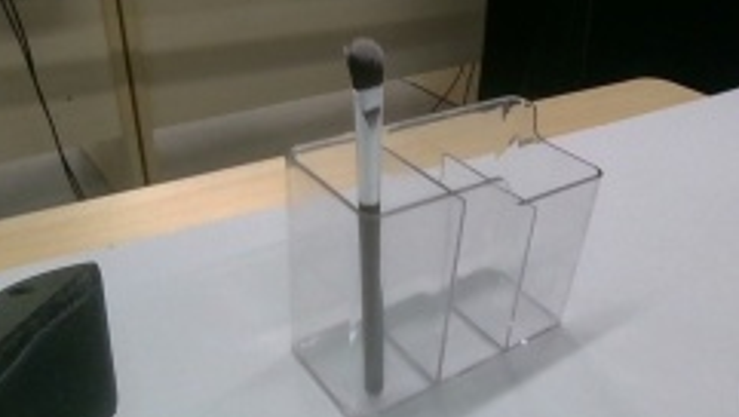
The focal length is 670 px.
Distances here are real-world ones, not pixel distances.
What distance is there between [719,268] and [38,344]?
0.39m

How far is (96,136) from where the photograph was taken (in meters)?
1.44

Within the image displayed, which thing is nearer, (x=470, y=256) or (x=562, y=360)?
(x=470, y=256)

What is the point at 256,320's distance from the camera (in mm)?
324

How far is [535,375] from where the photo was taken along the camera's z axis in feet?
0.98

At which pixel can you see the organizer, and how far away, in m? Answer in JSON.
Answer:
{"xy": [440, 262], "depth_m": 0.249}

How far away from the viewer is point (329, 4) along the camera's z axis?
5.383 feet

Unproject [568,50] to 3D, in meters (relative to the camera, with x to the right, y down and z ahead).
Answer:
(0.459, -0.362, 1.555)

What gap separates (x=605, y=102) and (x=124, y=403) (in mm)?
546

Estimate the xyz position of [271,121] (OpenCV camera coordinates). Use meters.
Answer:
(-0.306, -0.270, 2.089)

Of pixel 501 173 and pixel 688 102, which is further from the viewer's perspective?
pixel 688 102

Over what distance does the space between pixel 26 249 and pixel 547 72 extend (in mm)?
1366

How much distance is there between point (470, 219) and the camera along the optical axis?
248 millimetres

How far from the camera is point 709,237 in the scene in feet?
1.35

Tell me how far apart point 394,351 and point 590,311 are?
0.440 ft

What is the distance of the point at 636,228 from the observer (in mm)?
418

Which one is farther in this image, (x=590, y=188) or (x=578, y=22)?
(x=578, y=22)

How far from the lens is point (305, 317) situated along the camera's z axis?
281 mm
